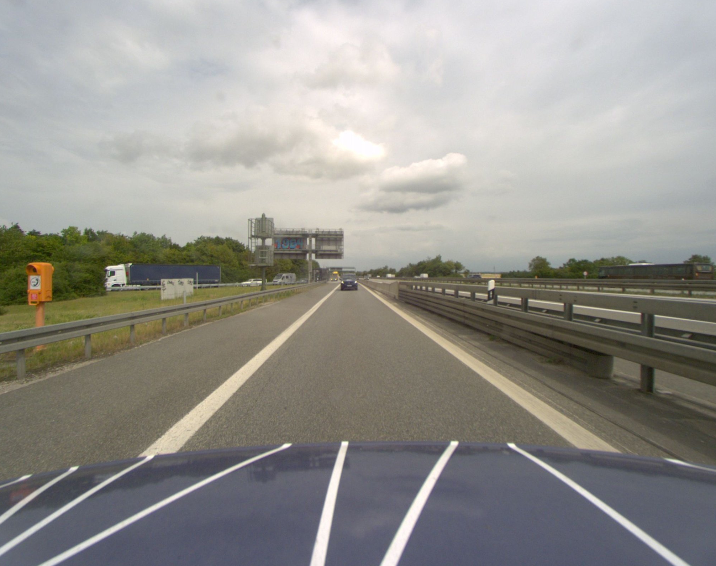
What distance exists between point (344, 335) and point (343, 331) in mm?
666

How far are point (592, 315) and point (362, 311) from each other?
10.7 meters

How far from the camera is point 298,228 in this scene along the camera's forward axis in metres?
64.3

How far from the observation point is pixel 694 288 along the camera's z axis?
18.1 metres

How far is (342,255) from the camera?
2593 inches

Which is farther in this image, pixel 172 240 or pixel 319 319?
pixel 172 240

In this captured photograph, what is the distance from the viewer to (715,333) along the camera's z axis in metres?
3.14

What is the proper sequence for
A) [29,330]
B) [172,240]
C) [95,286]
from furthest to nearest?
[172,240], [95,286], [29,330]

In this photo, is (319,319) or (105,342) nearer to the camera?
(105,342)

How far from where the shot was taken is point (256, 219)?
2604 cm

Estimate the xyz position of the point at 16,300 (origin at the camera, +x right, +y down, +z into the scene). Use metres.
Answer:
(-28.08, 1.41, 25.39)

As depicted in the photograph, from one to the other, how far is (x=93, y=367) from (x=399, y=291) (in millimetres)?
15408

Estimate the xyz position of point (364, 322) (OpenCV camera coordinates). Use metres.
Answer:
(0.21, 1.38, 11.31)

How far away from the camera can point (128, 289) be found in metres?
44.9

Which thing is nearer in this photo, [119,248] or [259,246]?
[259,246]

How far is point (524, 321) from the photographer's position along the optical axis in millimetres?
6502

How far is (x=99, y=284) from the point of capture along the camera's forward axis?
33.5 metres

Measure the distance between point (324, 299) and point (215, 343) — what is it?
1480cm

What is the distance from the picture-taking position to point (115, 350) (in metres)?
7.45

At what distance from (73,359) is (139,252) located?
6006 cm

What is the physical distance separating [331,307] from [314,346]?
9451 millimetres

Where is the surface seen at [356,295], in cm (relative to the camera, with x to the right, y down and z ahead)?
(-19, 99, 2596)

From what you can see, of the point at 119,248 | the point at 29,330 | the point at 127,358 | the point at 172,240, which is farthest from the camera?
the point at 172,240
